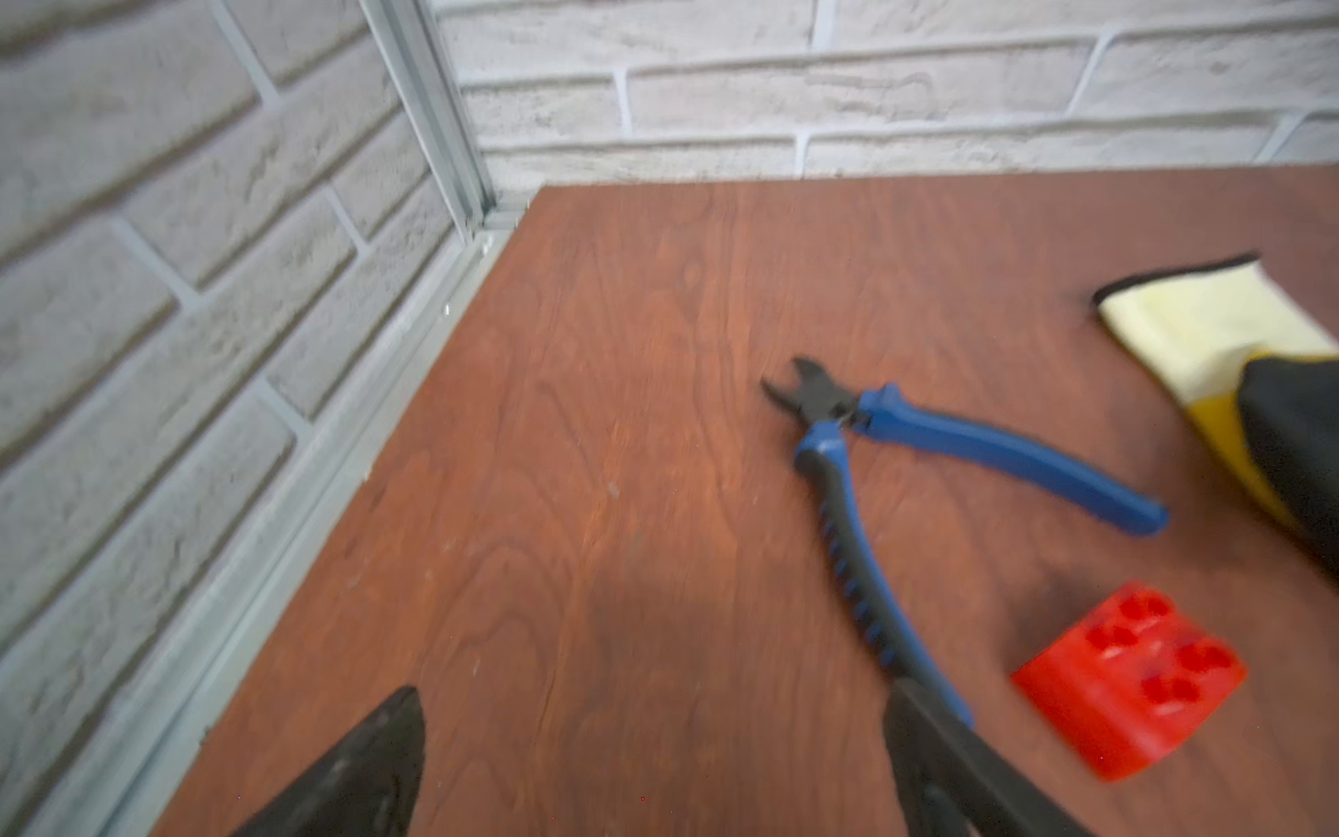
Prompt: Before I go further, how long is the red lego brick @ 1137,675?
Response: 5 centimetres

